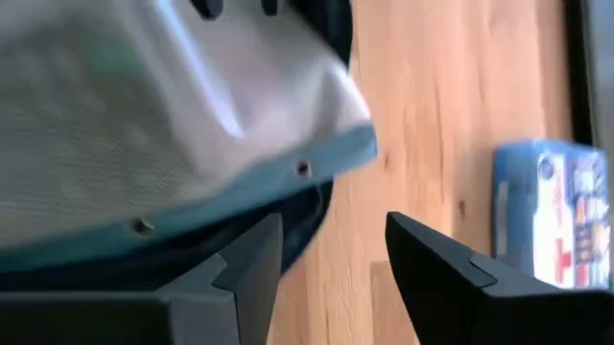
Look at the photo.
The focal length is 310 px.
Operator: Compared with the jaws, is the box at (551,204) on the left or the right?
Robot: right
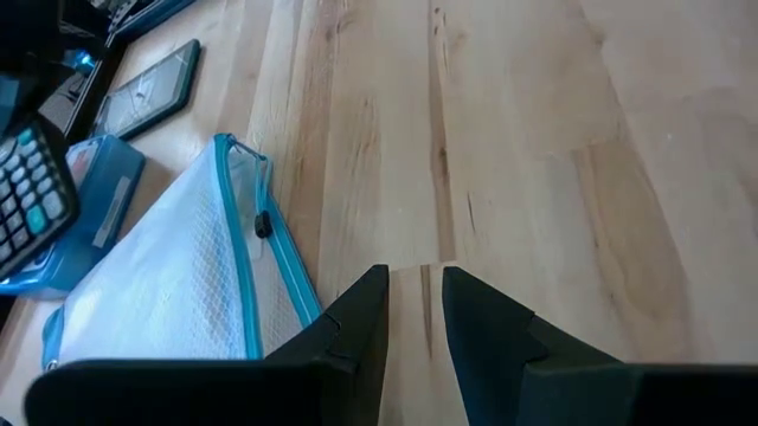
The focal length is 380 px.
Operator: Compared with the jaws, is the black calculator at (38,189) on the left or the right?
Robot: left
